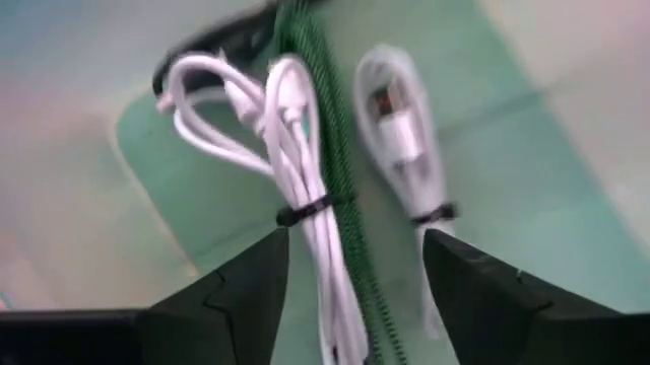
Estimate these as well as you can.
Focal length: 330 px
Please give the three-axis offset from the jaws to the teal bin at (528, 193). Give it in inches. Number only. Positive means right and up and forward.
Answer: +2.7, +0.3, +1.0
